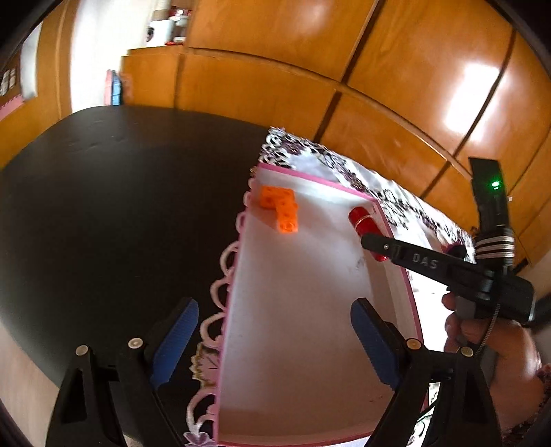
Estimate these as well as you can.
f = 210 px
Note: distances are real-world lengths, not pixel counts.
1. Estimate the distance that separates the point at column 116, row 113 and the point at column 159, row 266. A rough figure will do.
Roughly 19 in in a straight line.
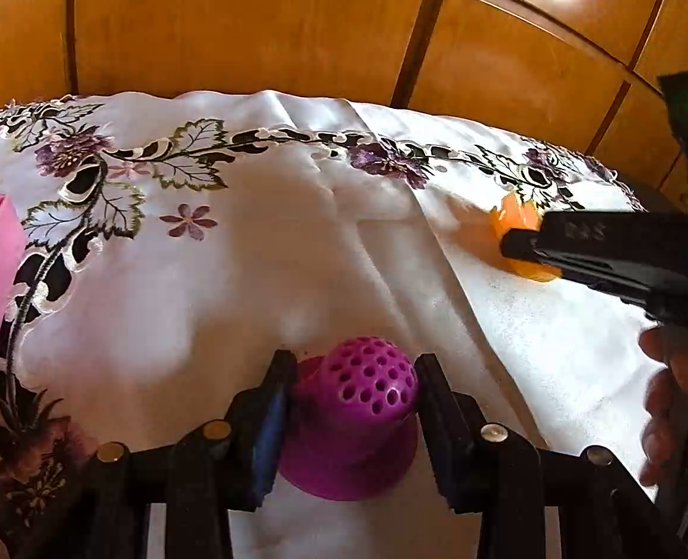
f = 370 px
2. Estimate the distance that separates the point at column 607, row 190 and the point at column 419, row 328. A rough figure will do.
Roughly 15 in in a straight line.
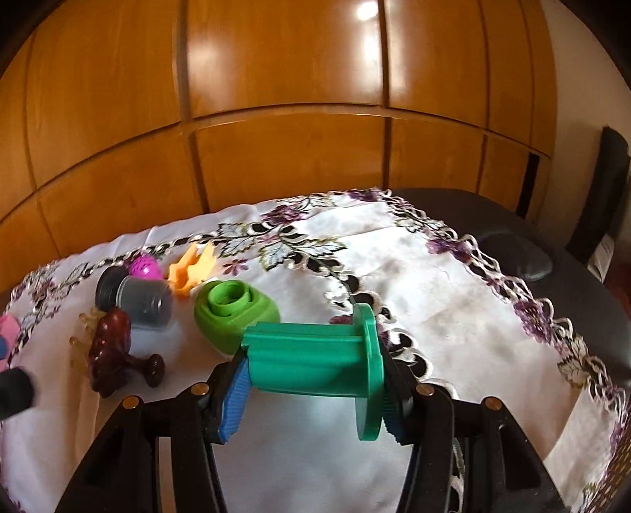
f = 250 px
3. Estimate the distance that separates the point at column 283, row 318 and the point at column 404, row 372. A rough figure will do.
Roughly 5 in in a straight line.
